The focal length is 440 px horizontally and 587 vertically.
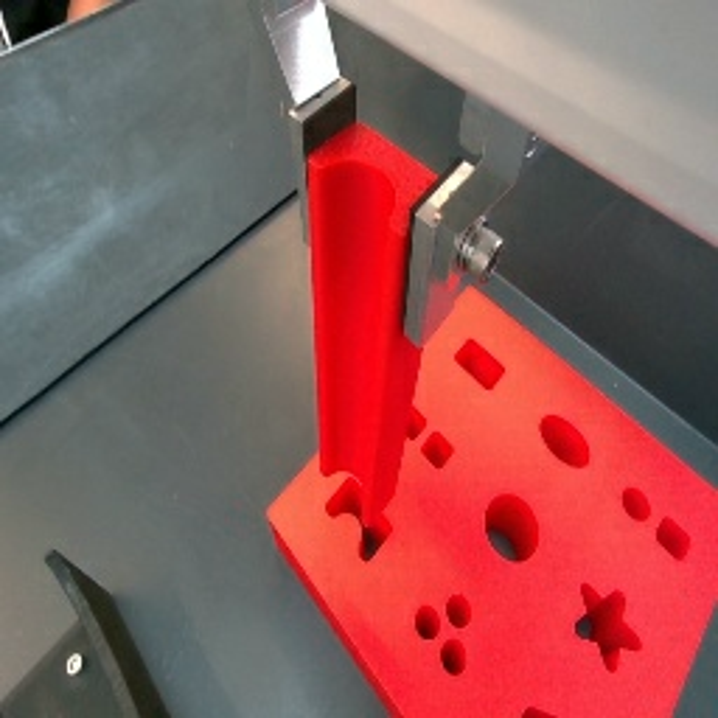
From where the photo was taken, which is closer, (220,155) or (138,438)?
(138,438)

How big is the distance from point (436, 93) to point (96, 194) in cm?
35.3

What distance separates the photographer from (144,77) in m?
0.45

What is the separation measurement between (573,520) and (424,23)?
27.4cm

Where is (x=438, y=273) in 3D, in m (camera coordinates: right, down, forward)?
(0.023, -0.017, 0.115)

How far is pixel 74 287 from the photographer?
0.42 m

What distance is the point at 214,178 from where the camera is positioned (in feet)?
1.58

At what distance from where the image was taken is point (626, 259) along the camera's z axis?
0.36 meters

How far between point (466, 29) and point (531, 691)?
260 mm

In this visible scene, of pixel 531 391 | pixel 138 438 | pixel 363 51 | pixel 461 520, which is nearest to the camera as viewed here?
pixel 461 520

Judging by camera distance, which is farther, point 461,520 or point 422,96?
point 422,96

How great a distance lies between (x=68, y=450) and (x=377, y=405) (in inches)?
13.29

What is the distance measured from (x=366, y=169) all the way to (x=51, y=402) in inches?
15.58

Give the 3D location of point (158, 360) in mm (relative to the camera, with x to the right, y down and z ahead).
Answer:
(-184, 1, 417)

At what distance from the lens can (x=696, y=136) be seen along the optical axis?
6.1 cm

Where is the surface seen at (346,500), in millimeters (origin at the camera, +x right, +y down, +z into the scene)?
(-3, 77, 316)

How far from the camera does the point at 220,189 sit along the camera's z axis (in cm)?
48.3

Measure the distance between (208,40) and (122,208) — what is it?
0.17m

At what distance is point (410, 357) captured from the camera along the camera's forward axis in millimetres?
152

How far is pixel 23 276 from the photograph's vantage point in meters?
0.40

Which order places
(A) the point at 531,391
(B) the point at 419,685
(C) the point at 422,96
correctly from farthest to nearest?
1. (C) the point at 422,96
2. (A) the point at 531,391
3. (B) the point at 419,685

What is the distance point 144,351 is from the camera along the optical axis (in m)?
0.42

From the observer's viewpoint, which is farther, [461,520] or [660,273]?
[660,273]
